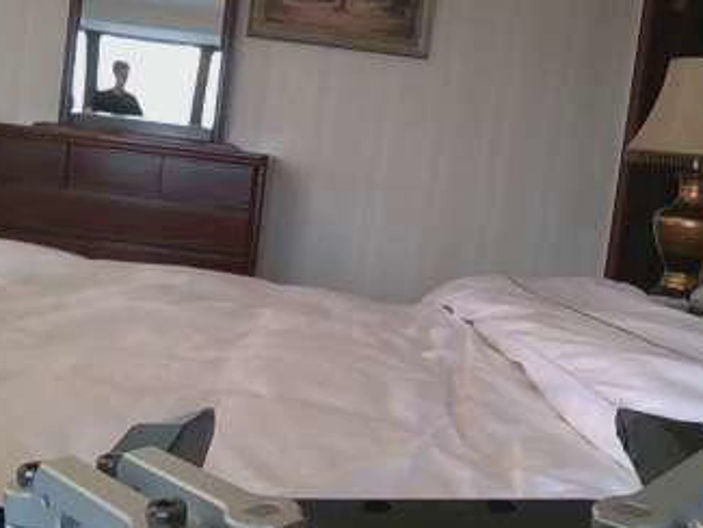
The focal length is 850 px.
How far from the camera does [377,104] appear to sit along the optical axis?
12.231 ft

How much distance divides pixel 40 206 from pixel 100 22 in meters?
0.889

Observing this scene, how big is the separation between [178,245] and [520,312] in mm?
2125

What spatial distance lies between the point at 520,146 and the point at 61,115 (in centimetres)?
199.9

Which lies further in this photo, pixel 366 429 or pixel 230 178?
pixel 230 178

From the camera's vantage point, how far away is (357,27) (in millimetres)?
3673

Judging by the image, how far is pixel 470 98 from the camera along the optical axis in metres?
3.740

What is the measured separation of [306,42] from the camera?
367.1cm

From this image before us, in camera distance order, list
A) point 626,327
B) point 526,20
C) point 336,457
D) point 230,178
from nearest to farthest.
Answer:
1. point 336,457
2. point 626,327
3. point 230,178
4. point 526,20

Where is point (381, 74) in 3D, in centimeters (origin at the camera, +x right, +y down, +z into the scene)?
(13.4, -83.6, 371.2)

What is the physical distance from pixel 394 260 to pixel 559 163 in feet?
2.829

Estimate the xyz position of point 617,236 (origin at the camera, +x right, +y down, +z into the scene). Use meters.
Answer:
(1.177, -0.121, 3.715)

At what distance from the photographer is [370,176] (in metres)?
3.765

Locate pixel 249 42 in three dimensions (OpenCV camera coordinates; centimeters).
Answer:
(-44.1, -96.6, 366.7)

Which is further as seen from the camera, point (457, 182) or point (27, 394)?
point (457, 182)

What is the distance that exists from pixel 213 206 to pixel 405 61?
1.113 m

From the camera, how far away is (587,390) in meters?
0.966

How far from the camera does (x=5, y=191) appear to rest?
322.0 cm

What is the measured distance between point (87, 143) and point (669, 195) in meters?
2.417

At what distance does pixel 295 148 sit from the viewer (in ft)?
12.255

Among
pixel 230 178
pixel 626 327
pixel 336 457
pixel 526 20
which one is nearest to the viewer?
pixel 336 457

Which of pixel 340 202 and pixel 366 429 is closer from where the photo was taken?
pixel 366 429

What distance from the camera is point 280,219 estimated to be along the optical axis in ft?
12.373
